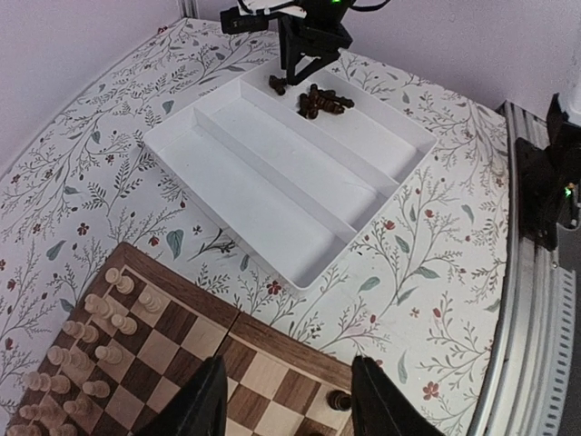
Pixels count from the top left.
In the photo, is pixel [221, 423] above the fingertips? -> No.
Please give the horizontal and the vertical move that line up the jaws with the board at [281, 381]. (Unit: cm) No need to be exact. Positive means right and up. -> -1, -13
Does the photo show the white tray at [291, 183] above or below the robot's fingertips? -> Above.
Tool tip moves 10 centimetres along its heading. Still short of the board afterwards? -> No.
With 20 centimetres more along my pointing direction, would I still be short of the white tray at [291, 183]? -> Yes.
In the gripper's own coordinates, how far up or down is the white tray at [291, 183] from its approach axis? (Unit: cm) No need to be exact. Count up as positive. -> -2
